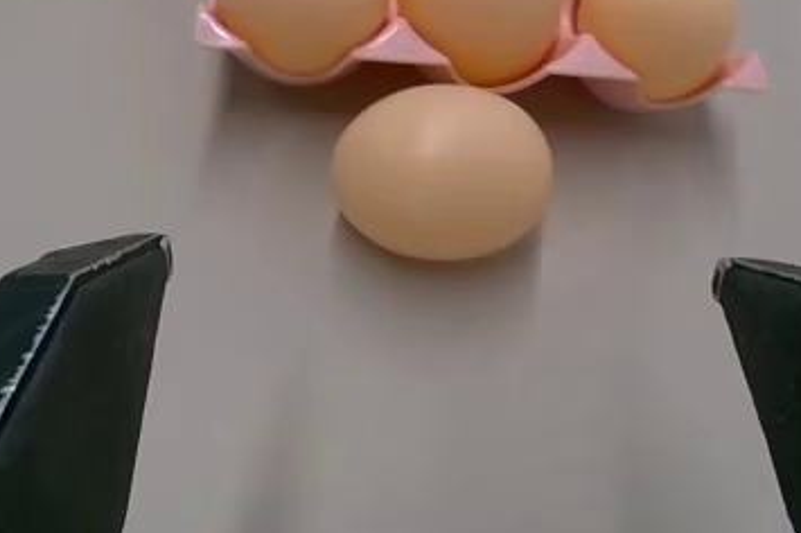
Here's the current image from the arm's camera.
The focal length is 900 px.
(1) How broad is the tan egg seen at [445, 165]? I need it in cm. Tell me briefly.
Solution: 4.7 centimetres wide.
(2) I'd like the distance from the camera to the tan egg seen at [445, 165]. I need it in cm. Tell me briefly.
Solution: It's 18.5 centimetres away.
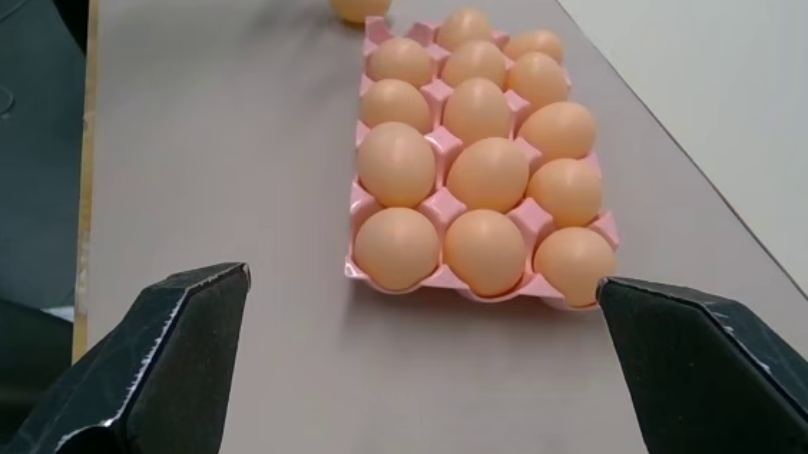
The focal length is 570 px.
(3) How broad is the light orange-tan egg seen at [486, 254]? I need it in cm. Tell me briefly.
Solution: 4.1 centimetres wide.
(4) I'd like the distance from the camera to the light orange-tan egg seen at [486, 254]. I need it in cm. Tell me briefly.
Solution: It's 25.8 centimetres away.
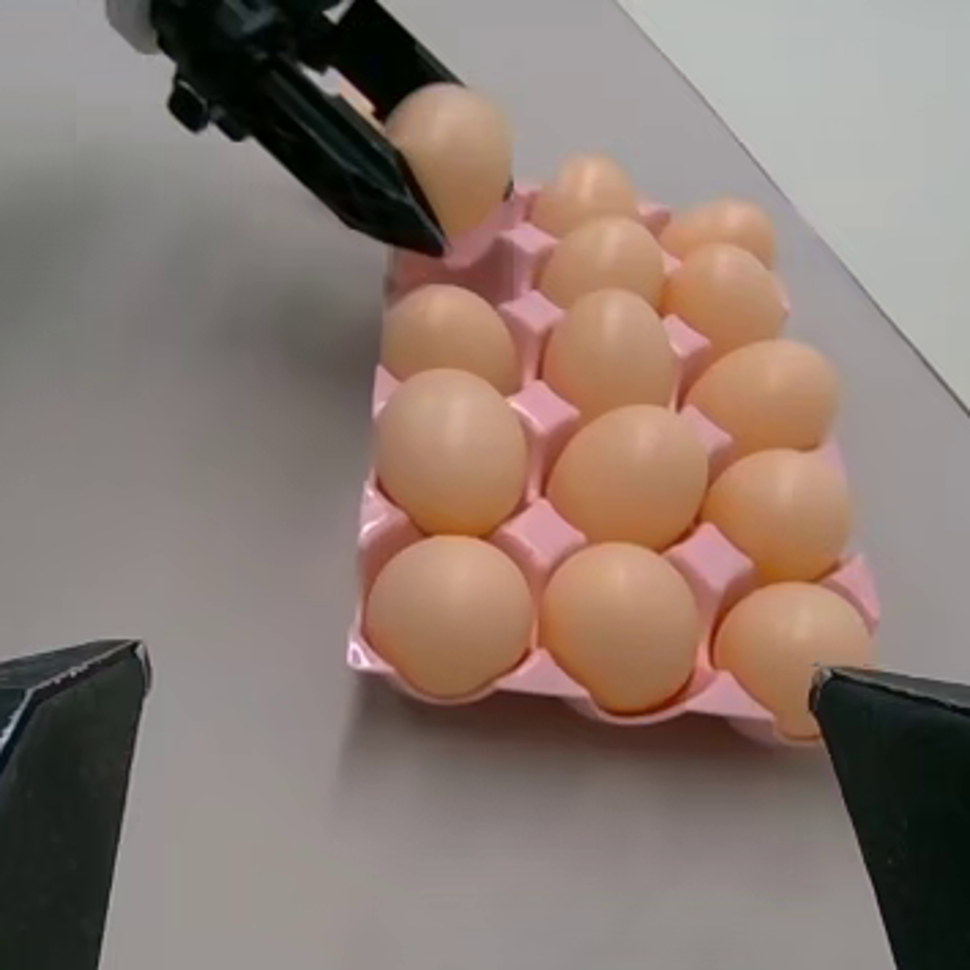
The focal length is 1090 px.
(5) I'd like the distance from the camera to the light orange-tan egg seen at [793, 629]. I need it in cm. Tell me briefly.
Solution: It's 25.9 centimetres away.
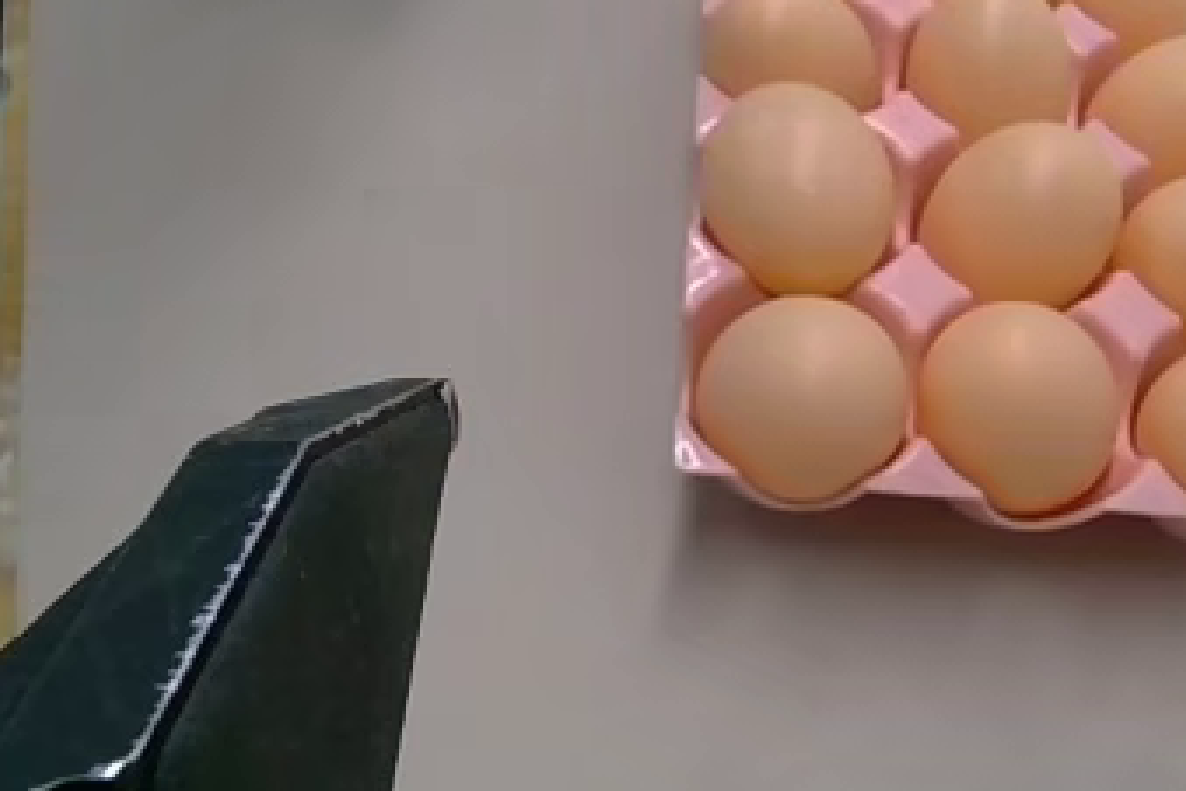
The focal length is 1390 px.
(6) I'd like the distance from the camera to the light orange-tan egg seen at [799, 183]. I need it in cm. Tell me briefly.
Solution: It's 27.6 centimetres away.
